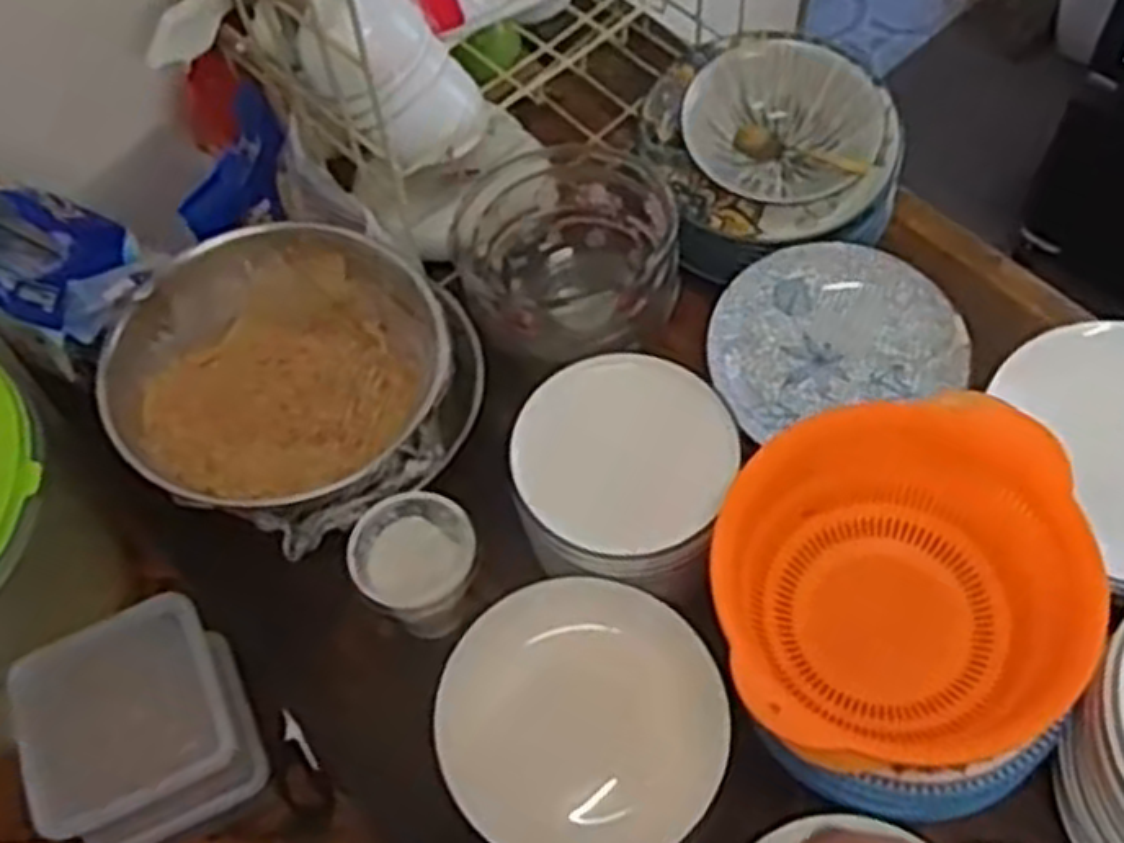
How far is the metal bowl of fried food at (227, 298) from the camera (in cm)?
87.4
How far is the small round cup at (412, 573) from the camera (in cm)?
85.9
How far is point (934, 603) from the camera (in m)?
0.686
